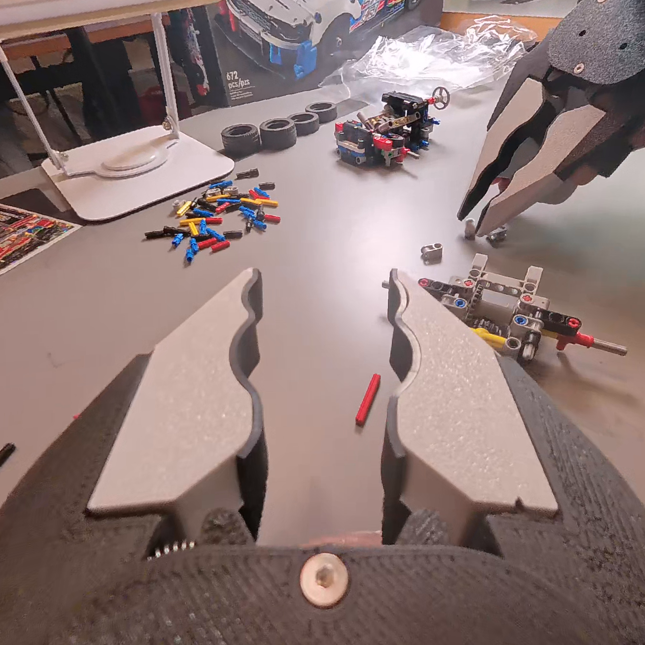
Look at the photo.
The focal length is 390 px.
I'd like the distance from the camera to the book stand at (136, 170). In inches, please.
17.1 inches.
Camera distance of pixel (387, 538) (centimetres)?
16.6 centimetres.
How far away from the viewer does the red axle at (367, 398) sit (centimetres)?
20.8 centimetres.
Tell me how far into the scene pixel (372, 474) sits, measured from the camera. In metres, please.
0.186 metres.
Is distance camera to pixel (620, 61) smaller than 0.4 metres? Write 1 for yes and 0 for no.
1
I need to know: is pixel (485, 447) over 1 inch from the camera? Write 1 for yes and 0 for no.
1
